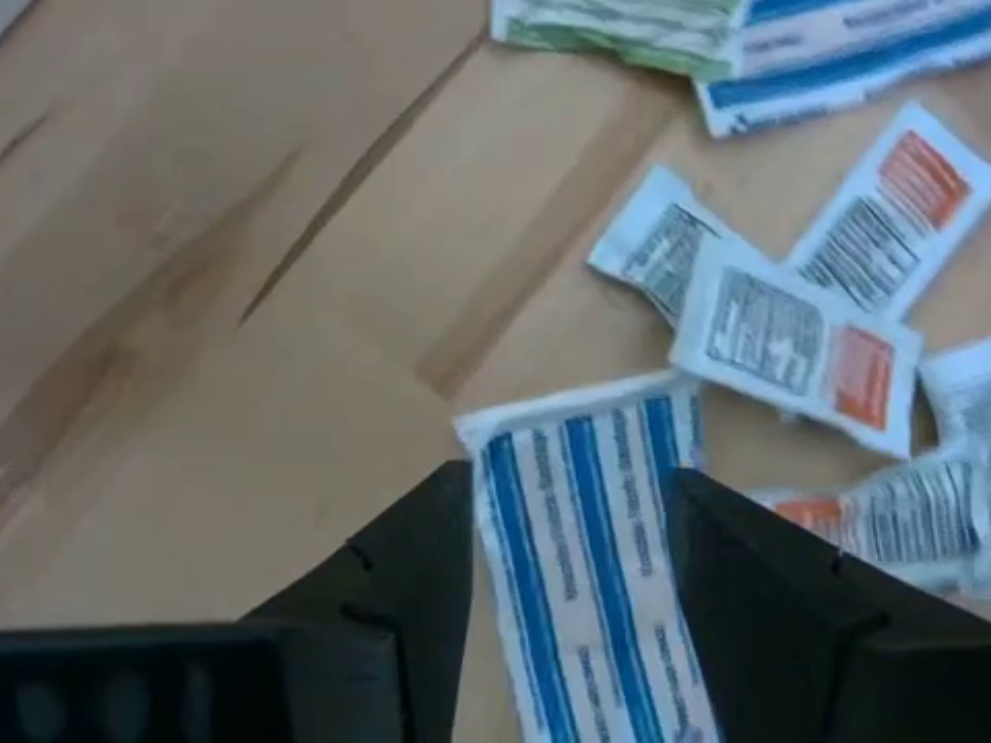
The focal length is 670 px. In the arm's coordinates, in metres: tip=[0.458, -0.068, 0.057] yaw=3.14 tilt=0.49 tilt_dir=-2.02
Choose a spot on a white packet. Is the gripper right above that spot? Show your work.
White packet: at (913, 199)
Spot straight below the gripper: (531, 480)
Error right in the picture: about 0.093 m
Error up in the picture: about 0.066 m
Picture right, in the arm's axes = (cos(yaw), sin(yaw)) = (cos(3.14), sin(3.14)) = (-1.000, 0.002)
Picture up, in the arm's axes = (-sin(yaw), cos(yaw)) = (-0.002, -1.000)
Move = error right * picture right + error up * picture up = 0.093 * (-1.000, 0.002) + 0.066 * (-0.002, -1.000) = (-0.093, -0.066) m
Goal = tip + move = (0.458, -0.068) + (-0.093, -0.066) = (0.365, -0.134) m
Length of the move = sqrt((-0.093)^2 + (-0.066)^2) = 0.114 m
Lined up (within 0.02 m)? 0.114 >= 0.02, so no
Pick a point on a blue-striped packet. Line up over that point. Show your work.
Blue-striped packet: at (579, 450)
Spot straight below the gripper: (531, 480)
Error right in the picture: about 0.010 m
Error up in the picture: about 0.007 m
Picture right, in the arm's axes = (cos(yaw), sin(yaw)) = (cos(3.14), sin(3.14)) = (-1.000, 0.002)
Picture up, in the arm's axes = (-sin(yaw), cos(yaw)) = (-0.002, -1.000)
Move = error right * picture right + error up * picture up = 0.010 * (-1.000, 0.002) + 0.007 * (-0.002, -1.000) = (-0.010, -0.007) m
Goal = tip + move = (0.458, -0.068) + (-0.010, -0.007) = (0.448, -0.075) m
Length of the move = sqrt((-0.010)^2 + (-0.007)^2) = 0.012 m
Already lined up (within 0.02 m)? 0.012 < 0.02, so yes
